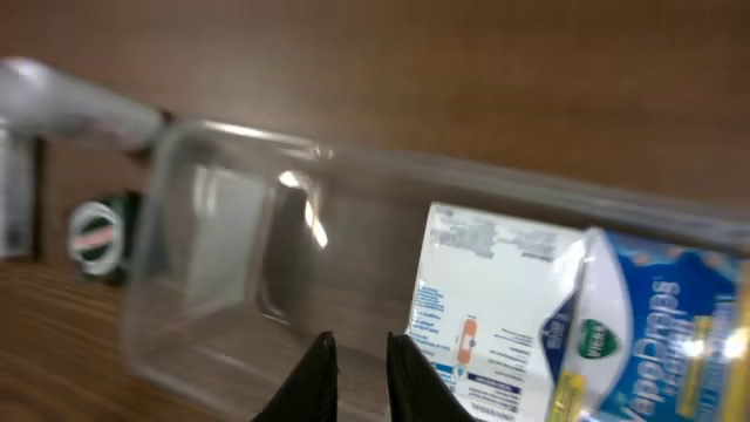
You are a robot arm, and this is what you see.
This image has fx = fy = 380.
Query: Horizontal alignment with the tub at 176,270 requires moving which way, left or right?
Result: left
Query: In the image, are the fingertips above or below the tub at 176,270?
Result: below
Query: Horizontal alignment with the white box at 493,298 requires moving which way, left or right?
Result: right
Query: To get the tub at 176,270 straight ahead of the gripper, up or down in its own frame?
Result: down
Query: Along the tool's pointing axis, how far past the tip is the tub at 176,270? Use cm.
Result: 18 cm
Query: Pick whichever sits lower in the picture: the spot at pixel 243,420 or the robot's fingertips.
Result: the spot at pixel 243,420
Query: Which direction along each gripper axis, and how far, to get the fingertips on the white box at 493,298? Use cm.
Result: 7 cm right, 6 cm down and 9 cm forward
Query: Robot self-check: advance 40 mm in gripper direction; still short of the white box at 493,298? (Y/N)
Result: Y
